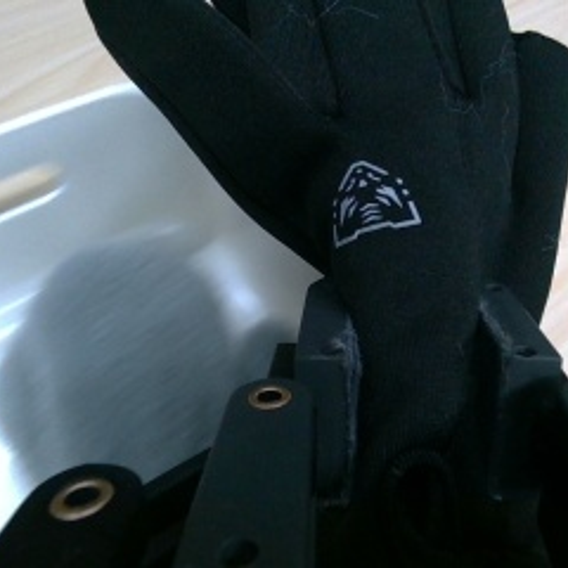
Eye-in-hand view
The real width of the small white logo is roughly 14 mm.
